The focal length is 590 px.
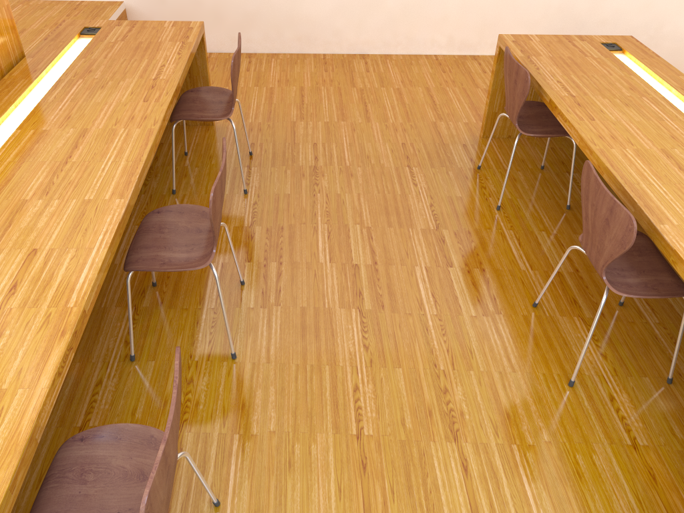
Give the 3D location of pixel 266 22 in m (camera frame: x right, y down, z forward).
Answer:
(-0.58, -1.79, 4.52)

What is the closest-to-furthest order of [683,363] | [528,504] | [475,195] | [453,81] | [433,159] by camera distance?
[528,504], [683,363], [475,195], [433,159], [453,81]

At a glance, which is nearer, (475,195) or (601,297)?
(601,297)

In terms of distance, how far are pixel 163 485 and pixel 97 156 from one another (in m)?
1.34

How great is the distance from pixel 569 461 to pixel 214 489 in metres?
1.09

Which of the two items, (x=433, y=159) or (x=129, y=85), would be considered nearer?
(x=129, y=85)

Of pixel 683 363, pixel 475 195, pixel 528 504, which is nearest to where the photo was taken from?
pixel 528 504

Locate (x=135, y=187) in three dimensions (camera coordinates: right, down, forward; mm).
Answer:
(-672, -226, 1933)

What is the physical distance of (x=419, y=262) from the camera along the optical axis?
2616 millimetres

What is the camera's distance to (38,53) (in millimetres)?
2832

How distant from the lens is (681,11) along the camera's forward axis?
4.64 metres

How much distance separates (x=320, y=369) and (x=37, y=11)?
355 cm

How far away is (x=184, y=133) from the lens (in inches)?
126

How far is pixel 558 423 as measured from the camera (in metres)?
1.96

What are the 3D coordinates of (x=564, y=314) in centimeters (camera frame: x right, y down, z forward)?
(90, 23, 238)

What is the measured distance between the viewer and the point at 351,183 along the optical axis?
3134mm

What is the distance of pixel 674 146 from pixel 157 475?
7.06 ft

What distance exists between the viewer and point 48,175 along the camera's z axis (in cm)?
195

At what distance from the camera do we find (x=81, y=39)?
10.1ft

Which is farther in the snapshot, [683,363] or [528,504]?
[683,363]

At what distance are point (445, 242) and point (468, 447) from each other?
42.9 inches

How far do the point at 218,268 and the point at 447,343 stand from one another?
1.02m

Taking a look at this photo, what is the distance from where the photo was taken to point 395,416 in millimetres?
1967
